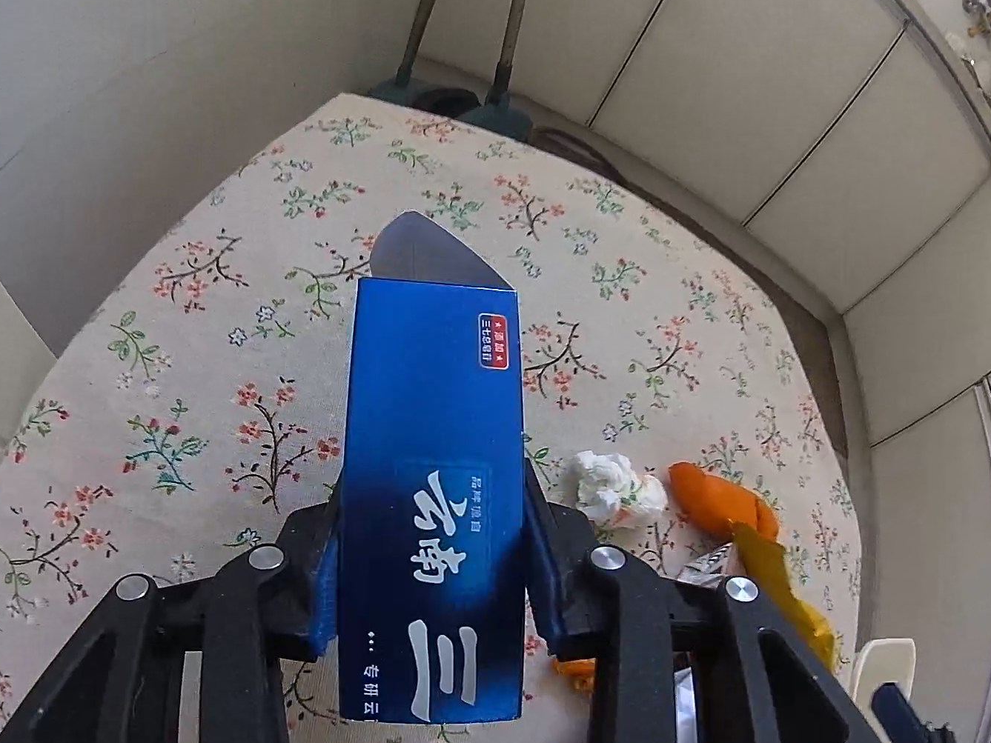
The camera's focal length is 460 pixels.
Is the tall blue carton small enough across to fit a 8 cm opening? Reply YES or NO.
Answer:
YES
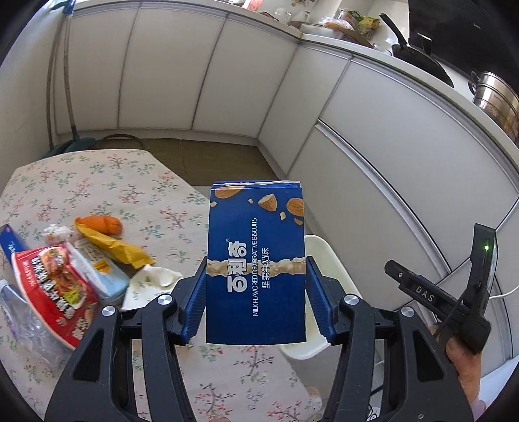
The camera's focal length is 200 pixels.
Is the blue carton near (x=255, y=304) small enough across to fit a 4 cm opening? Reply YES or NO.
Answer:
NO
